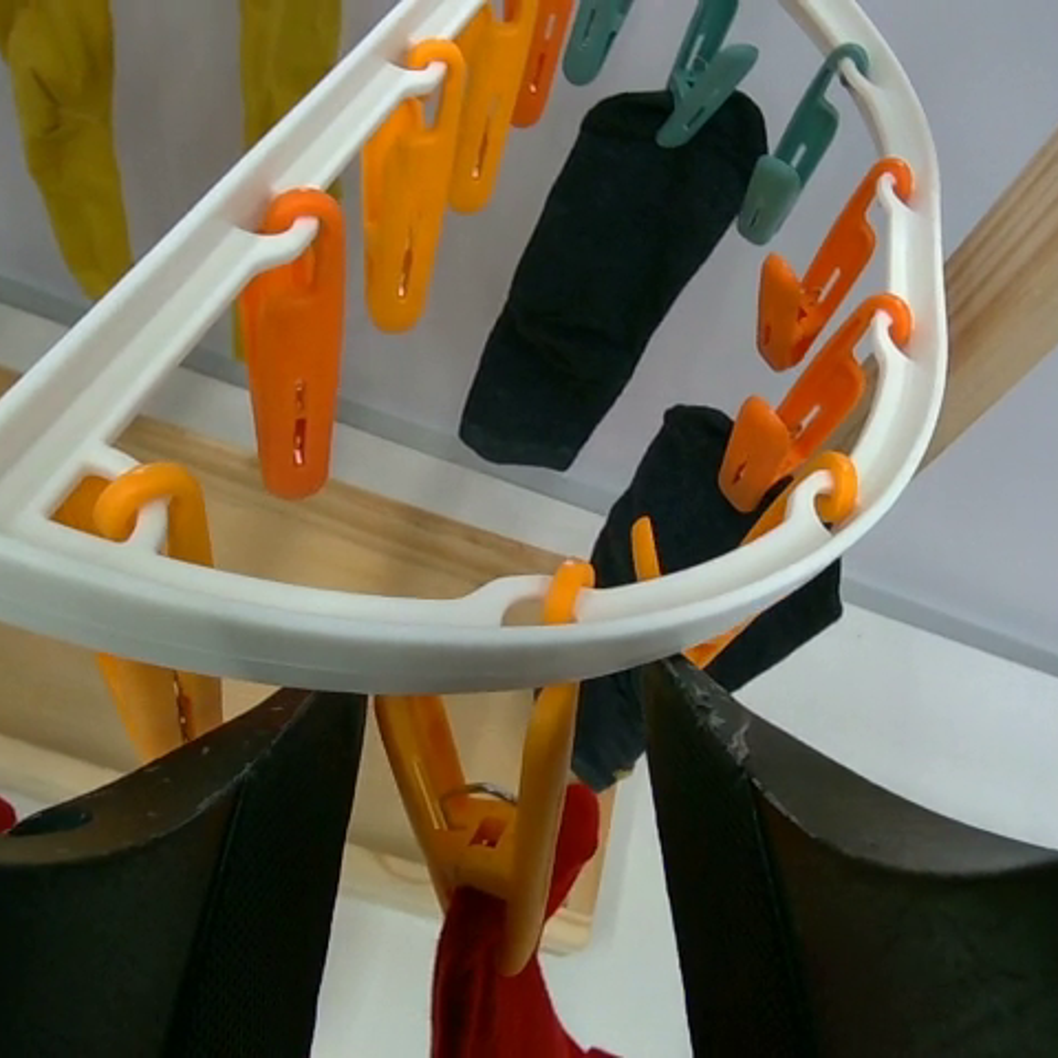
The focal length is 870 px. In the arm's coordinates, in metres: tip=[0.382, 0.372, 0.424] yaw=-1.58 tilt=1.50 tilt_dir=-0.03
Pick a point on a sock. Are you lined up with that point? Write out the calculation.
Sock: at (638, 210)
Where the gripper would land if lowered vertically: (337, 991)
Gap right in the picture ≈ 0.077 m
Gap up in the picture ≈ 0.272 m
Picture right, in the arm's axes = (cos(yaw), sin(yaw)) = (cos(-1.58), sin(-1.58)) = (-0.009, -1.000)
Picture up, in the arm's axes = (-sin(yaw), cos(yaw)) = (1.000, -0.009)
Move = gap right × picture right + gap up × picture up = 0.077 × (-0.009, -1.000) + 0.272 × (1.000, -0.009) = (0.271, -0.079) m
Goal = tip + move = (0.382, 0.372) + (0.271, -0.079) = (0.653, 0.293) m
Distance to move = √(0.271² + (-0.079)²) = 0.282 m
Lined up (within 0.02 m)? 0.282 ≥ 0.02, so no
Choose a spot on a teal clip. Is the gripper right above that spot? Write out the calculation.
Teal clip: at (702, 56)
Where the gripper would land if lowered vertically: (337, 991)
Gap right in the picture ≈ 0.074 m
Gap up in the picture ≈ 0.260 m
Picture right, in the arm's axes = (cos(yaw), sin(yaw)) = (cos(-1.58), sin(-1.58)) = (-0.009, -1.000)
Picture up, in the arm's axes = (-sin(yaw), cos(yaw)) = (1.000, -0.009)
Move = gap right × picture right + gap up × picture up = 0.074 × (-0.009, -1.000) + 0.260 × (1.000, -0.009) = (0.259, -0.076) m
Goal = tip + move = (0.382, 0.372) + (0.259, -0.076) = (0.641, 0.296) m
Distance to move = √(0.259² + (-0.076)²) = 0.270 m
Lined up (within 0.02 m)? 0.270 ≥ 0.02, so no
